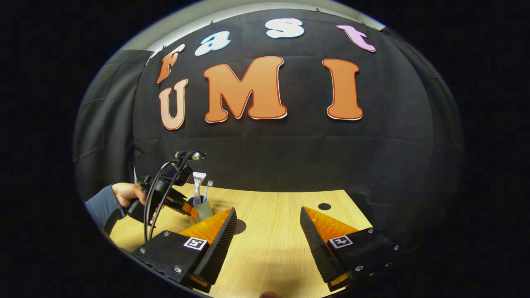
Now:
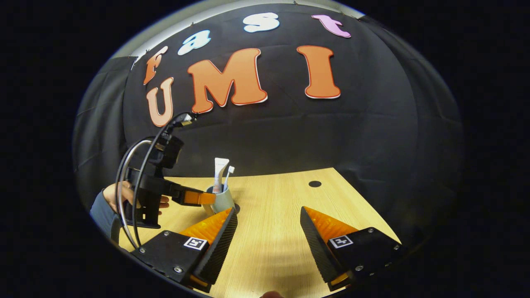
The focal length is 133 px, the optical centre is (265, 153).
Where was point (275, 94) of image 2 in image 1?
[295, 110]
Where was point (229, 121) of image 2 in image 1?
[243, 134]
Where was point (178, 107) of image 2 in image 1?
[190, 112]
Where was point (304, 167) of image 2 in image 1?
[315, 187]
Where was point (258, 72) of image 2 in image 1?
[279, 84]
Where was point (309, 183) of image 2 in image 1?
[319, 206]
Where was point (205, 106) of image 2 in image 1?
[219, 116]
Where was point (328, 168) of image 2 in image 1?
[338, 190]
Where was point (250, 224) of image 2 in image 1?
[254, 246]
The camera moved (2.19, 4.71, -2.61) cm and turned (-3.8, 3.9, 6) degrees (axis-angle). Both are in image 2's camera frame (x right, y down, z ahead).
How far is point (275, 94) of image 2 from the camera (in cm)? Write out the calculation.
In image 1: (295, 110)
Lens distortion: too large to triangulate
Depth ≈ 48.6 cm
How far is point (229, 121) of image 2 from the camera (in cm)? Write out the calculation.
In image 1: (243, 134)
Lens distortion: too large to triangulate
Depth ≈ 55.4 cm
